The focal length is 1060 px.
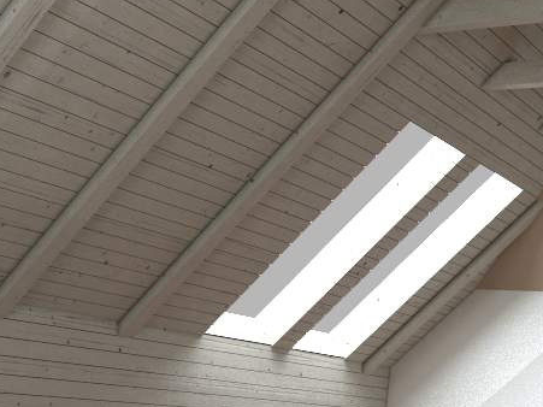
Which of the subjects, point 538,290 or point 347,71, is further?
point 538,290

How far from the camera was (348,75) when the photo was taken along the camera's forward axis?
3.64 m

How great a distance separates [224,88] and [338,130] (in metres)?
0.60

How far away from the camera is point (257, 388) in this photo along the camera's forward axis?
15.4 ft

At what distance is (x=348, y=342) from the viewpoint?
209 inches

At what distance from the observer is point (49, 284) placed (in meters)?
3.65

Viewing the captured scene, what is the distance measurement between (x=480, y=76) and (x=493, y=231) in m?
1.22

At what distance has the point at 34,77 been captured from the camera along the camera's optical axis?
299 cm

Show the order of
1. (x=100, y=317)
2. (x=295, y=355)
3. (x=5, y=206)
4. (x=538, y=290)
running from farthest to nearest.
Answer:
(x=538, y=290)
(x=295, y=355)
(x=100, y=317)
(x=5, y=206)

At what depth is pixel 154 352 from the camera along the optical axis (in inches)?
164

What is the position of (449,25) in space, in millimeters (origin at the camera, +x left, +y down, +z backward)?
(-580, -567, -3539)

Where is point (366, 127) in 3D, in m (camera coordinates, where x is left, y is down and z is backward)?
(-0.35, -0.27, -3.92)

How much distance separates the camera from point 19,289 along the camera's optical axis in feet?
11.6

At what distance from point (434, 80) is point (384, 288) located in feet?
5.16

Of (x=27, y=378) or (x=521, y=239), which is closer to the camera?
(x=27, y=378)

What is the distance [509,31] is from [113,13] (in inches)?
63.4

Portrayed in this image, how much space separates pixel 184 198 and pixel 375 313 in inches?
72.4

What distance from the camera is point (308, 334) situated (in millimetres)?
5188

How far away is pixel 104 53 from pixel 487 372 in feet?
9.96

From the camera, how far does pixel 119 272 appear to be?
380cm

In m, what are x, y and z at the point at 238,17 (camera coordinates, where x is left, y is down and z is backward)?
(0.09, -0.51, -3.16)

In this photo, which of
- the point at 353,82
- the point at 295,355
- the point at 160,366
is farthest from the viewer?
the point at 295,355

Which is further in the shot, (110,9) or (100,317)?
(100,317)
